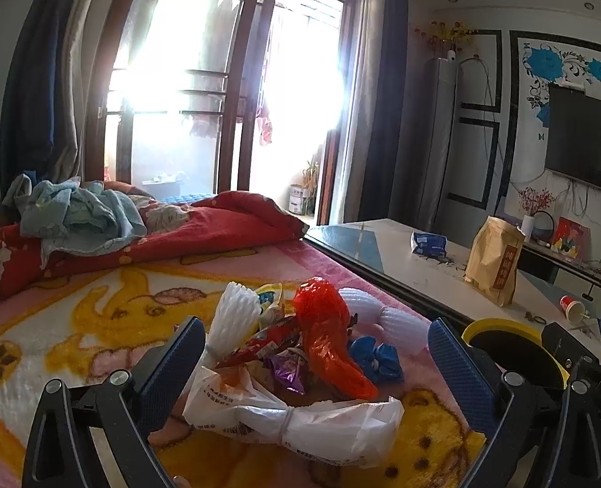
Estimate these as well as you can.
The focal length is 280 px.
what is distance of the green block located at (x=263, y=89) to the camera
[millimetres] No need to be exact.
This image doesn't seem to have a green block in it.
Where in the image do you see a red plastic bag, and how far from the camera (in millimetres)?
(x=324, y=331), 238 millimetres
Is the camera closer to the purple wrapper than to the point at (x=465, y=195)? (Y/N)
Y
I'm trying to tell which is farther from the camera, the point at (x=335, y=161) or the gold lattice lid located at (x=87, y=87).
I'd need a view that shows the gold lattice lid, and this one doesn't.
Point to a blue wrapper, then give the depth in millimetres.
(x=376, y=355), 269 millimetres
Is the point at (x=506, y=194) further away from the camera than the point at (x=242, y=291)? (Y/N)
Y
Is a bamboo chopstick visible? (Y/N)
N
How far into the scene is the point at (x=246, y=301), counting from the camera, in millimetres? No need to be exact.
Looks like 251 millimetres.
